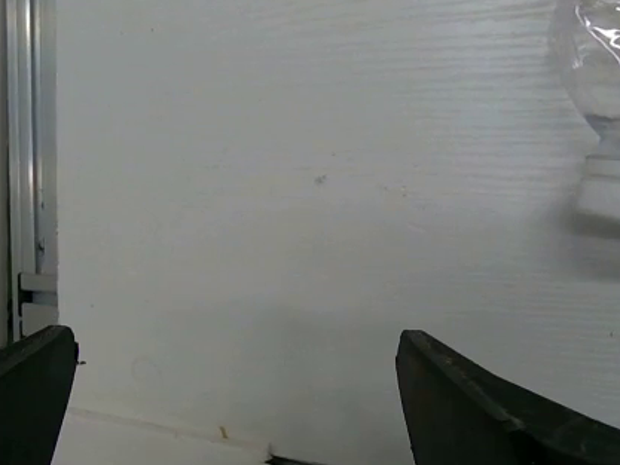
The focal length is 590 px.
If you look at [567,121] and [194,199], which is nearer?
[567,121]

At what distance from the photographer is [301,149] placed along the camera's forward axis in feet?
0.890

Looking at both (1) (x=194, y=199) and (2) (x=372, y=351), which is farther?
(1) (x=194, y=199)

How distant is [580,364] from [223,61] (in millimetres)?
205

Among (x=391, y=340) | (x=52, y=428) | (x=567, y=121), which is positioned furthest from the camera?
(x=391, y=340)

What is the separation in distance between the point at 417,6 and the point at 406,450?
0.191m

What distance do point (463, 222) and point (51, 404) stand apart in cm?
17.8

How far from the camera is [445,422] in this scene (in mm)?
110

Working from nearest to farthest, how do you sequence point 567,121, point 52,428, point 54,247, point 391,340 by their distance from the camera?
point 52,428, point 567,121, point 391,340, point 54,247

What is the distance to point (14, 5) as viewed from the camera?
361 millimetres

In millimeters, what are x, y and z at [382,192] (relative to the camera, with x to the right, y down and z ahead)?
(31, -17, 260)

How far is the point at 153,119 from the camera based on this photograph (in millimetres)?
296

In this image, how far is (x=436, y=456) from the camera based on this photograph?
0.115 metres

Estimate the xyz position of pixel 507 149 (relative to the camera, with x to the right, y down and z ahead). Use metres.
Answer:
(0.078, -0.033, 0.244)

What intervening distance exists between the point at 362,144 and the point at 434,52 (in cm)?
4.7

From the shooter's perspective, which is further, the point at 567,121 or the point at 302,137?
the point at 302,137

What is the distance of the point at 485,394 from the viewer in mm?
98

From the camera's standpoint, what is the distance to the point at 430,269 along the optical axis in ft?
0.834

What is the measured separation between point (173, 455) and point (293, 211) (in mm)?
142

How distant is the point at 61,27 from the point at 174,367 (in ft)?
0.638

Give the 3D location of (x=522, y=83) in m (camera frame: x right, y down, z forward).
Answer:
(0.083, -0.058, 0.241)

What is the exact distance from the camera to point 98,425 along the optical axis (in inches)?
12.08

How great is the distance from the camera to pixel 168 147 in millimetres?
294
